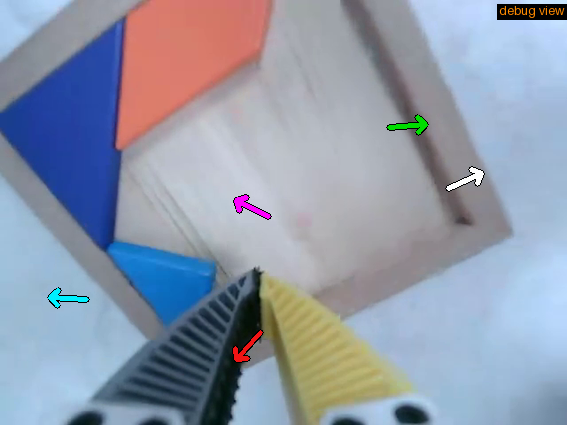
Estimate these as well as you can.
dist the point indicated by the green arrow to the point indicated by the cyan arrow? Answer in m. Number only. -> 0.142
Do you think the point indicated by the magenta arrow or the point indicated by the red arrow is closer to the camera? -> point indicated by the red arrow
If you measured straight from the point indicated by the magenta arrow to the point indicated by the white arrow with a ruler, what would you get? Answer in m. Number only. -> 0.077
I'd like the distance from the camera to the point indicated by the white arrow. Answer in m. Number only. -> 0.122
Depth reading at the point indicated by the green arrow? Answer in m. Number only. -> 0.117
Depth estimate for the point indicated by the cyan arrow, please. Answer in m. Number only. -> 0.147
